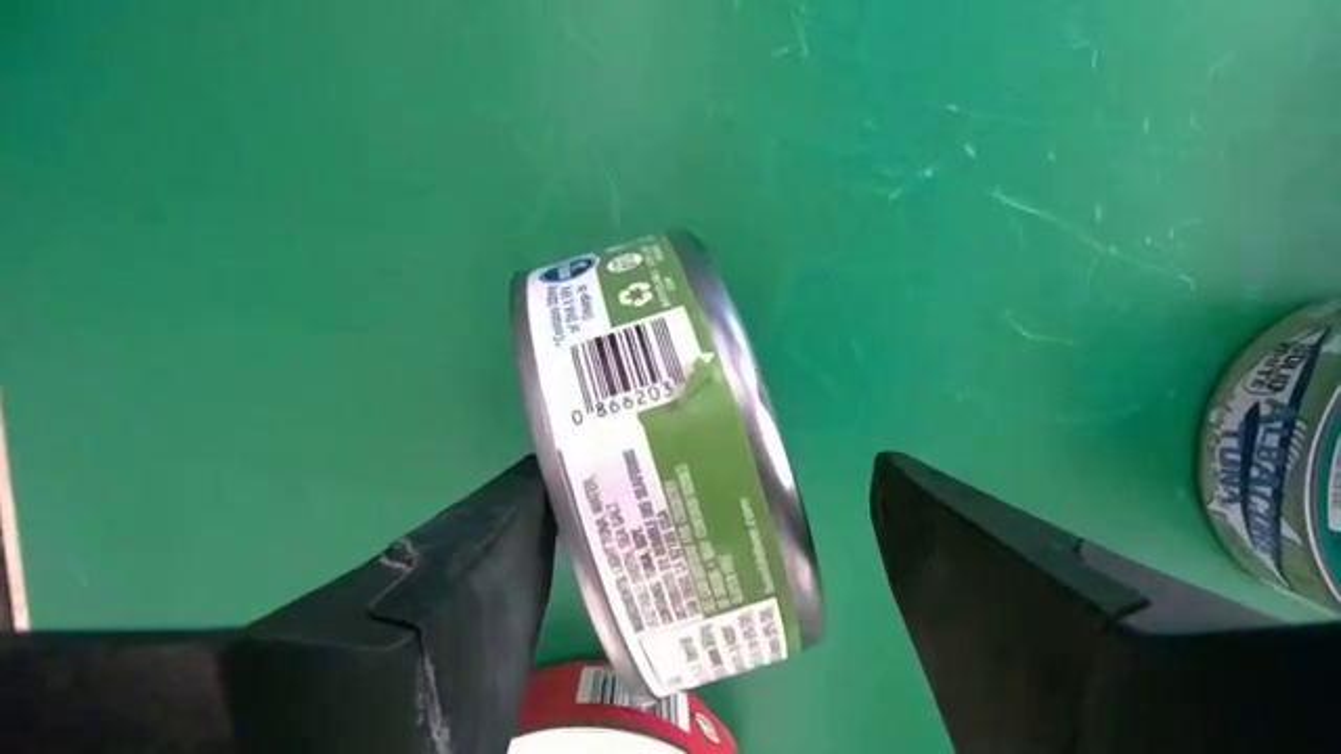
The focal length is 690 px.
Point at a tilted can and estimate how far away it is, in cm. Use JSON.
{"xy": [661, 472], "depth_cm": 9.3}
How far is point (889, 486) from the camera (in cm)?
9.8
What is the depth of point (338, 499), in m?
0.181
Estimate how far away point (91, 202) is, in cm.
17.3
